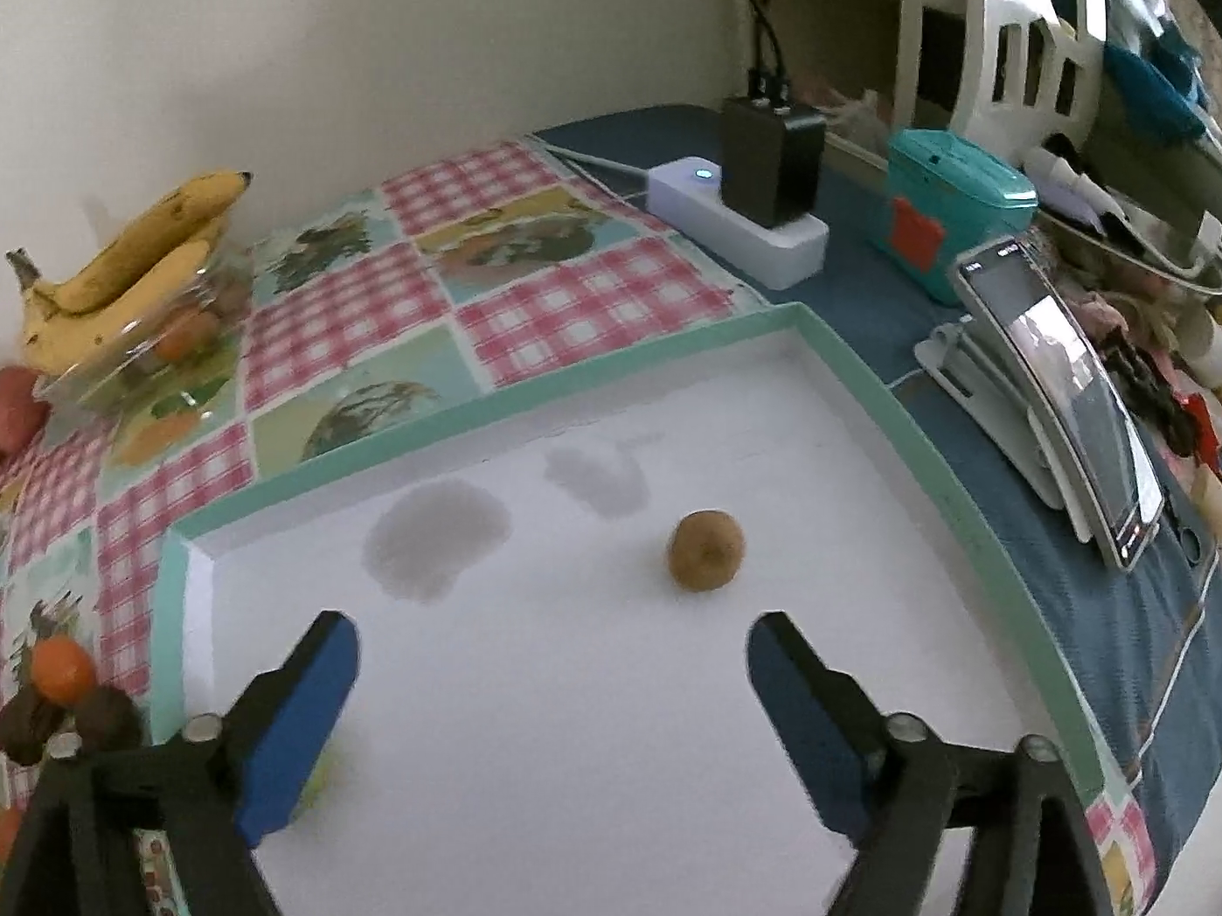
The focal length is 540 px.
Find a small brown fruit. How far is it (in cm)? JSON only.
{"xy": [707, 550], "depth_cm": 15.8}
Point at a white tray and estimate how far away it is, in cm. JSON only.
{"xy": [931, 542], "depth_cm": 16.2}
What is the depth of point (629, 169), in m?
0.335
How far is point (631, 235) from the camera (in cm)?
28.1
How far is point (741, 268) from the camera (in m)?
0.267
